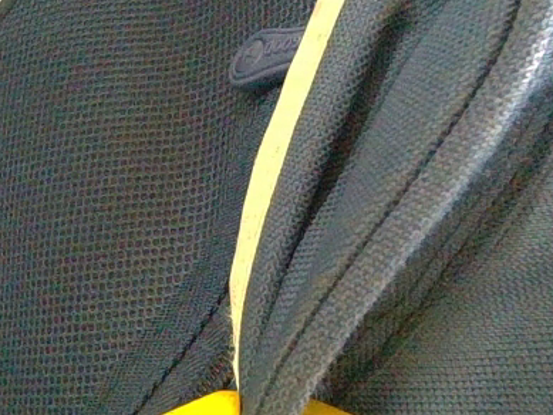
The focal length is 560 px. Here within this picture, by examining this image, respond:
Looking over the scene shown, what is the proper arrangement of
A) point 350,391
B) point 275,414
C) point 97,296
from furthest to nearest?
point 97,296 → point 350,391 → point 275,414

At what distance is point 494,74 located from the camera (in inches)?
2.79

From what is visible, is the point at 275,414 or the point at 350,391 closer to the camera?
the point at 275,414

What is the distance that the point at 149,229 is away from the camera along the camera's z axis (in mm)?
120

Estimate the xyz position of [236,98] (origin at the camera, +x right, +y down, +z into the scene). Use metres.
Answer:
(-0.009, -0.025, 0.127)

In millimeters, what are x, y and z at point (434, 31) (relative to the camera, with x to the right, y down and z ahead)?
(22, -24, 79)

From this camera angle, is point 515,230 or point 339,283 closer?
point 339,283

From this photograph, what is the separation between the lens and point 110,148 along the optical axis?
0.406 ft

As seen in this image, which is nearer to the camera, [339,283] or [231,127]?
[339,283]

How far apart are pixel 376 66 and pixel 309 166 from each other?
0.019 meters

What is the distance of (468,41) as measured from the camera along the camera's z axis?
0.074m

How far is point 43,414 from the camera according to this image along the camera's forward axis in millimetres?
114

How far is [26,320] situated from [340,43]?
8.8 centimetres

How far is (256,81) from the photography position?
12.2 centimetres

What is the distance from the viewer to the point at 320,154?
0.273ft

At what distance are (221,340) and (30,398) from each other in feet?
0.151

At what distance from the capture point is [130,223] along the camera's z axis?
12.0cm

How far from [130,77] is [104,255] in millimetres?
42

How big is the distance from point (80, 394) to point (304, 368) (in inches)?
2.59

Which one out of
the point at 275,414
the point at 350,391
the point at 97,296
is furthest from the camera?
the point at 97,296

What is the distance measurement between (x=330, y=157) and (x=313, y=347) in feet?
0.097

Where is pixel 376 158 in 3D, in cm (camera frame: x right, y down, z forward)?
(1.3, -0.7, 7.6)

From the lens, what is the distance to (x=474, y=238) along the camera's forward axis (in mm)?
92
